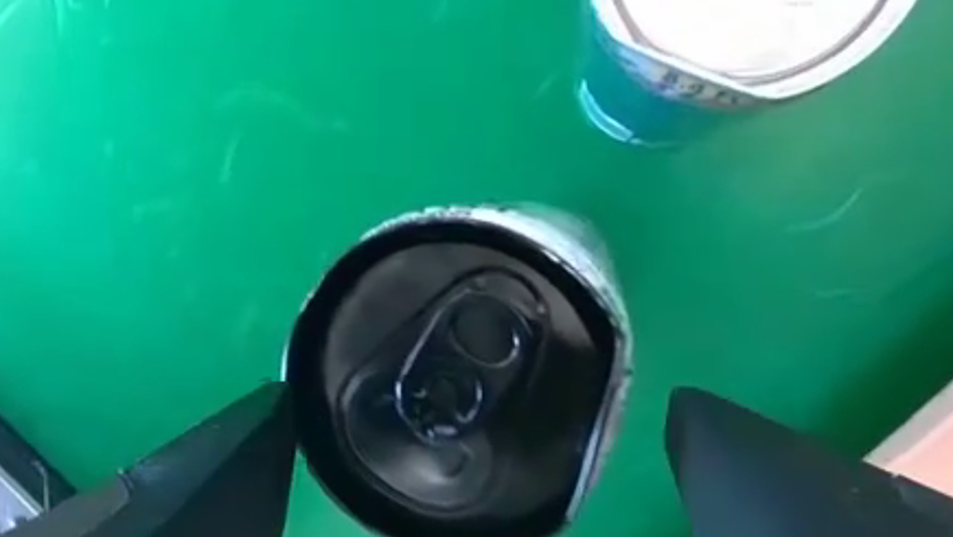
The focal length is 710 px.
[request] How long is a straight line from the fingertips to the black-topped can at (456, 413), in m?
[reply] 0.004 m
